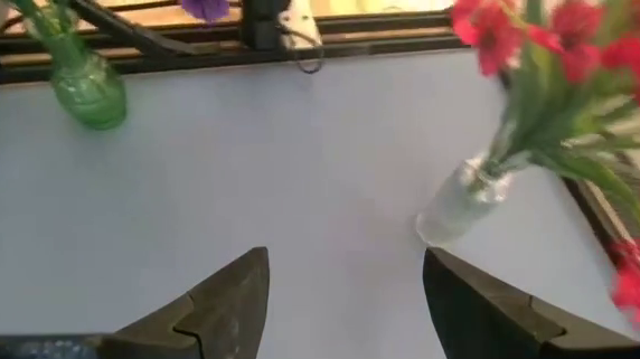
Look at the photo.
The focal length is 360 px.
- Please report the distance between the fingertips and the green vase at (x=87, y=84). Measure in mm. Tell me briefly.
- Measured from the fingertips, the green vase at (x=87, y=84) is 414 mm away.
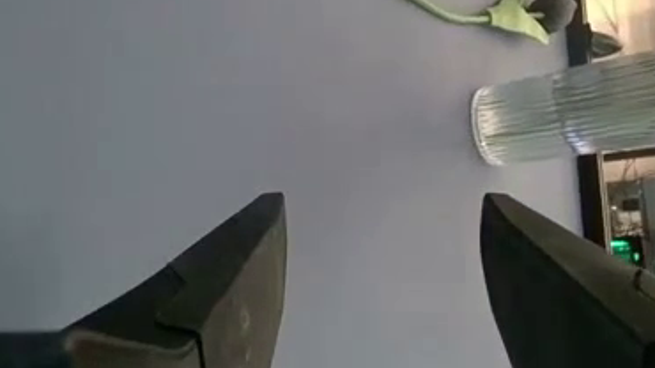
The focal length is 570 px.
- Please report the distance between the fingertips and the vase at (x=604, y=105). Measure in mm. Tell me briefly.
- Measured from the fingertips, the vase at (x=604, y=105) is 255 mm away.
